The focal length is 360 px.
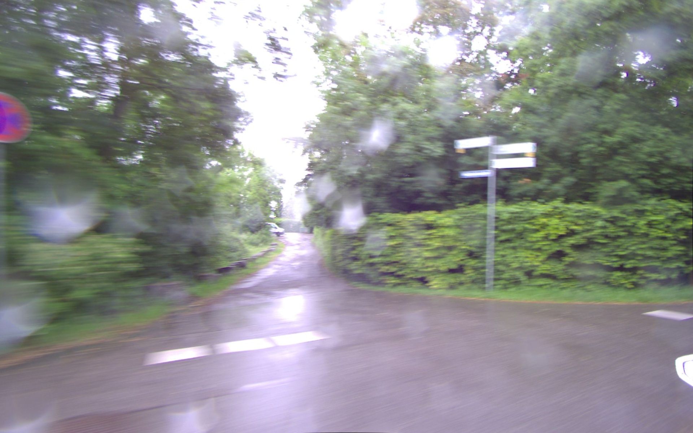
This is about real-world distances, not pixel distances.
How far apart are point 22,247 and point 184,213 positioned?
8.36 m

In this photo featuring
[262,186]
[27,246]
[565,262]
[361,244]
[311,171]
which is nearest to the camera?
[27,246]

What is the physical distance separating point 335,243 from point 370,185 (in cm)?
427

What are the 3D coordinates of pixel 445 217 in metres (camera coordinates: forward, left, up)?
(9.55, -2.60, 0.05)

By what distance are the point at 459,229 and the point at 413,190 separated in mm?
2312

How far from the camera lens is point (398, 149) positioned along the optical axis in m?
10.2

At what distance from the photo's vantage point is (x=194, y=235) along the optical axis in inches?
511

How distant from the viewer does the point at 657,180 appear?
27.4 feet

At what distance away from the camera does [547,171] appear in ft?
31.2

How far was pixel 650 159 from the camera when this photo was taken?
8257 mm

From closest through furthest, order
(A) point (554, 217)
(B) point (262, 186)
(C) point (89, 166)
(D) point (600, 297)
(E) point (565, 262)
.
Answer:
(C) point (89, 166) < (D) point (600, 297) < (A) point (554, 217) < (E) point (565, 262) < (B) point (262, 186)

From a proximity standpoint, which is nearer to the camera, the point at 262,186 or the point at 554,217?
the point at 554,217

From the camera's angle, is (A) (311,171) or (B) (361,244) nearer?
(B) (361,244)

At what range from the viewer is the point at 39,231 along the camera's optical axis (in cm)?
572

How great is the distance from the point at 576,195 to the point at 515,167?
168 centimetres

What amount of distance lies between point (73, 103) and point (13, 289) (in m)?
2.64

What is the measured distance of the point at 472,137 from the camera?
8.81 meters

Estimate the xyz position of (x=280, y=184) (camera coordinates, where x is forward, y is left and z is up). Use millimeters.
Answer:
(47111, 9042, 4352)

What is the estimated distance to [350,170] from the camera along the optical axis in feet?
36.8

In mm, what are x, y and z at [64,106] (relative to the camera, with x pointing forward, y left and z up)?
(4956, 3971, 1508)

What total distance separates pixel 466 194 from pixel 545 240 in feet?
9.54

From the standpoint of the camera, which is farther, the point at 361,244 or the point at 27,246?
the point at 361,244

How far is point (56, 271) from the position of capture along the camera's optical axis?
16.7 ft
